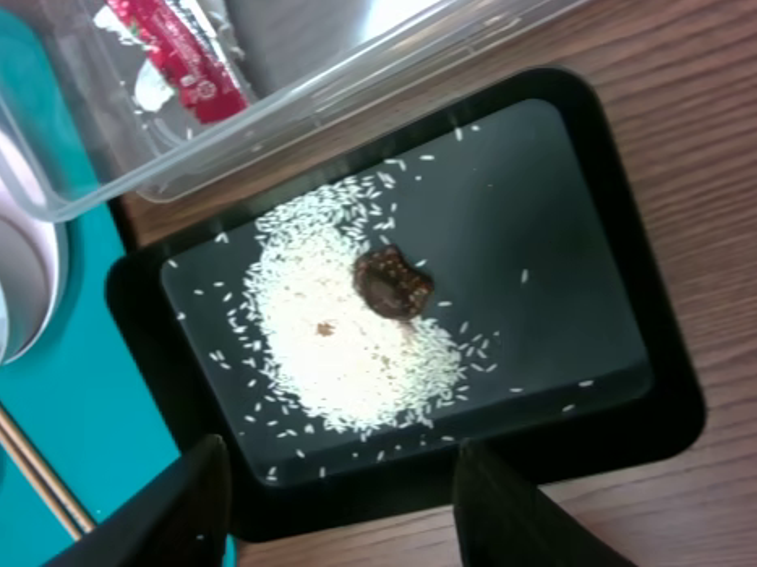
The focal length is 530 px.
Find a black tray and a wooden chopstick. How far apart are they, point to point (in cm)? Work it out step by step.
Black tray: pixel (517, 204), depth ≈ 26.6 cm
Wooden chopstick: pixel (72, 515), depth ≈ 40.2 cm
Difference in the image plane ≈ 37.0 cm
Depth difference = 40.2 - 26.6 = 13.6 cm
Distance = √(difference in the image plane² + depth difference²) = √(37.0² + 13.6²) = 39.4 cm
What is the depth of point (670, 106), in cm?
24.0
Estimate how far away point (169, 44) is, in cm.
24.8
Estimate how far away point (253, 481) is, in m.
0.347
